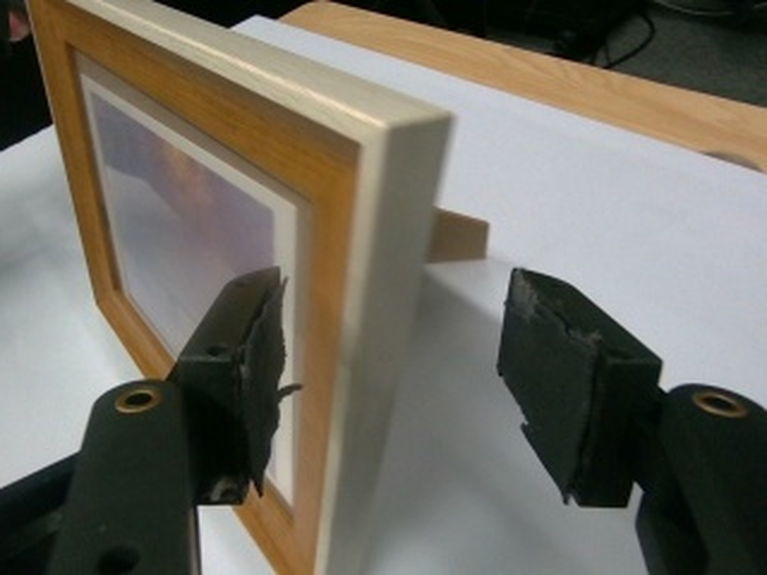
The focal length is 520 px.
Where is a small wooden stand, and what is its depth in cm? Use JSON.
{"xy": [459, 235], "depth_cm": 31.1}
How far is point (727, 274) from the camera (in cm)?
27.6
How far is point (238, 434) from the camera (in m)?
0.070
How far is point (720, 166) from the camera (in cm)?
32.7
